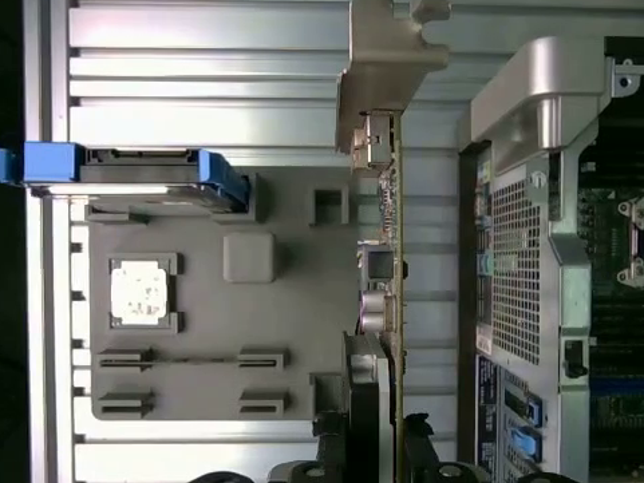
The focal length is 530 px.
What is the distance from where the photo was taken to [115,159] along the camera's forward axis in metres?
0.285

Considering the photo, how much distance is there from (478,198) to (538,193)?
0.122 metres

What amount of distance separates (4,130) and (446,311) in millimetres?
1282

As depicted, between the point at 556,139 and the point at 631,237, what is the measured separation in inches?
7.56

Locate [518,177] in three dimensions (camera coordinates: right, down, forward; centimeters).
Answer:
(12.3, -4.0, 32.6)

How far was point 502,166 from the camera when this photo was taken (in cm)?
36.1

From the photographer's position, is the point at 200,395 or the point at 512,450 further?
the point at 200,395

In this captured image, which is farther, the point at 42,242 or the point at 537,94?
the point at 42,242

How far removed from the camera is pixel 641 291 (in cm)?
41.0

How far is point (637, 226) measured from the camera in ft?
1.349

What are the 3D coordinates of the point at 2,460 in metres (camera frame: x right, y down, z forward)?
(-0.794, 0.545, 1.299)

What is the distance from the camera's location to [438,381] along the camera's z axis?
0.428m

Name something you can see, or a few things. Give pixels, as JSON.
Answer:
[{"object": "gpu", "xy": [391, 216]}]

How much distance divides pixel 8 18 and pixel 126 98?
3.734 ft

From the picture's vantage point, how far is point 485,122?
35.1cm

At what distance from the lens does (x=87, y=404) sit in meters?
0.436

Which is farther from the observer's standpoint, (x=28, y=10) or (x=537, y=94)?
(x=28, y=10)

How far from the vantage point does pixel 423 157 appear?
43.5 cm
